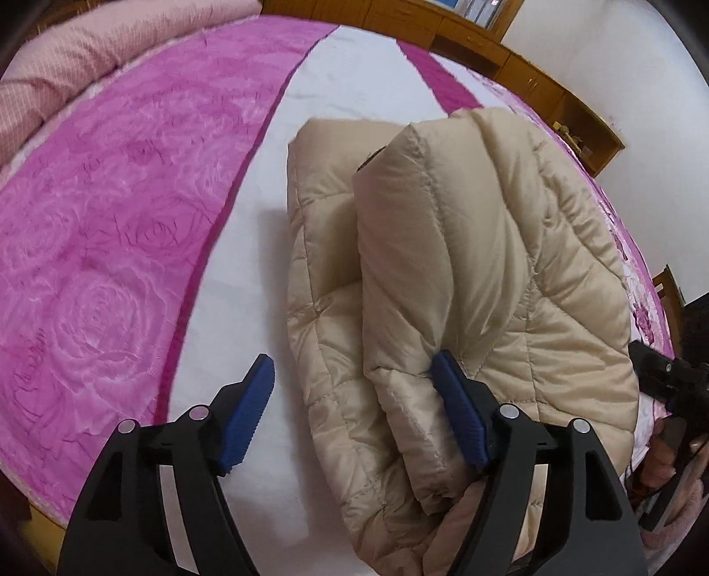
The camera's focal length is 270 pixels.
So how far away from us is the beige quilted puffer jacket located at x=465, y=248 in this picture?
10.5cm.
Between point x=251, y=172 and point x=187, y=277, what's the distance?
12.0cm.
